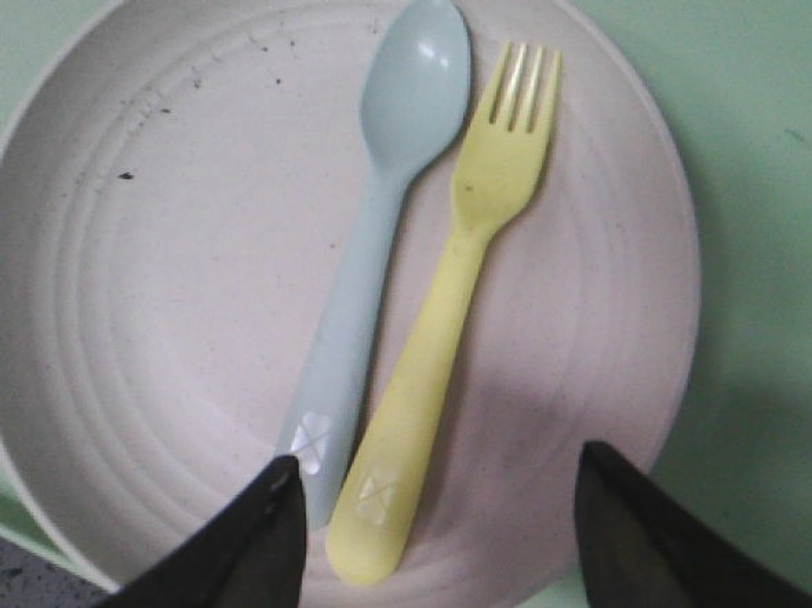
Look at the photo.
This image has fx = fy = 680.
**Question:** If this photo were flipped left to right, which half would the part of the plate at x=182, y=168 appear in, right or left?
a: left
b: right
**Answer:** b: right

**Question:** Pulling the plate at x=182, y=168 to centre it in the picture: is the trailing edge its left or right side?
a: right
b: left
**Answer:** b: left

